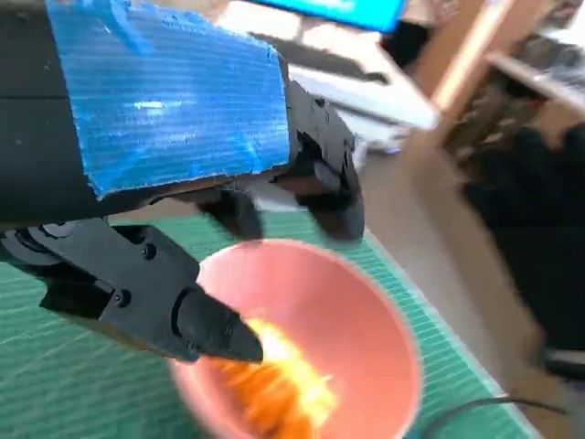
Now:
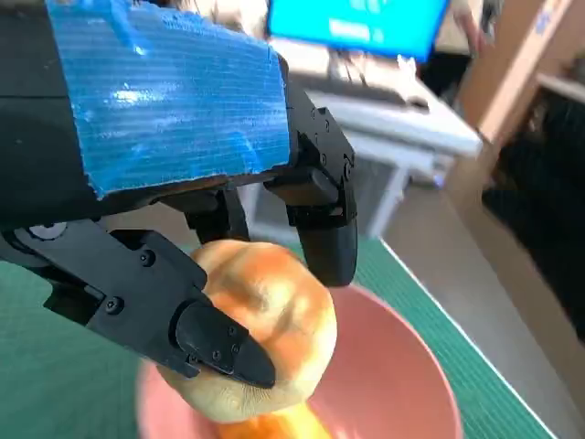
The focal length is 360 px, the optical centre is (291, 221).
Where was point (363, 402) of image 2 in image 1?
[341, 356]
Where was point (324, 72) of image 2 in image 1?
[290, 41]
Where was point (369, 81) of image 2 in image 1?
[334, 51]
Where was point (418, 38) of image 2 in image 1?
[385, 10]
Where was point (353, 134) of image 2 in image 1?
hidden
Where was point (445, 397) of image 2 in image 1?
[410, 349]
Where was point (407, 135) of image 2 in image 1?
[370, 109]
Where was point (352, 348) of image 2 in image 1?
[332, 313]
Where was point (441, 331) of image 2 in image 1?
[401, 295]
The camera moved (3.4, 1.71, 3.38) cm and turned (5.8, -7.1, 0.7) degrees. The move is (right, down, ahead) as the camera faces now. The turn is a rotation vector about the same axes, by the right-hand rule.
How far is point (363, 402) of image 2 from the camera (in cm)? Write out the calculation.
In image 1: (341, 356)
Lens distortion: small
Corrected for the turn = (341, 356) rotated by (-5.8, 7.1, -0.7) degrees = (393, 403)
Parallax in x = 393 − 363 = 30 px
Pixels from centre = 393 − 291 = 102 px
Depth = (focal length × move right − pixels from centre × move ahead) / parallax = (360 × 3.4 − 102 × 3.38) / 30 = (1224 − 344.76) / 30 = 879.24 / 30 = 29.3 cm
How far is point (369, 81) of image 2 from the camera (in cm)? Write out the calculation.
In image 1: (334, 51)
Lens distortion: small
Corrected for the turn = (334, 51) rotated by (-5.8, 7.1, -0.7) degrees = (376, 90)
Parallax in y = 90 − 81 = 9 px, too small to triangulate
Depth by eye ≈ 129.0 cm
